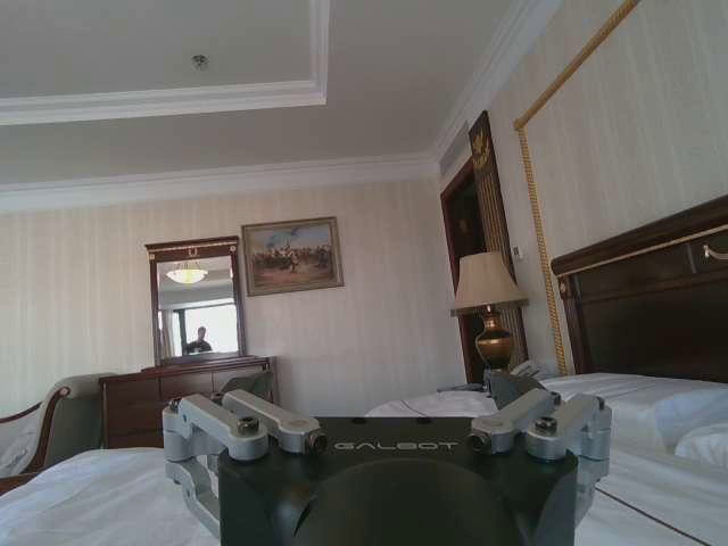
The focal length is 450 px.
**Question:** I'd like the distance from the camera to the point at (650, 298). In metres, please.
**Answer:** 1.55

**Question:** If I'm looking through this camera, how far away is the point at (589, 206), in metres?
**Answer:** 1.89

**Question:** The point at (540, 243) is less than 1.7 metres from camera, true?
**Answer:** No

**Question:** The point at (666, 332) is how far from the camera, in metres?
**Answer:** 1.49

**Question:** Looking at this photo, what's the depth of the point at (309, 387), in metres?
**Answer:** 3.61

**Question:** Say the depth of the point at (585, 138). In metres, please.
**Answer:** 1.88

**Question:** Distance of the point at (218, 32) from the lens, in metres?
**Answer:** 2.36

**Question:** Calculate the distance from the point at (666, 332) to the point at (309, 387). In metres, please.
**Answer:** 2.65

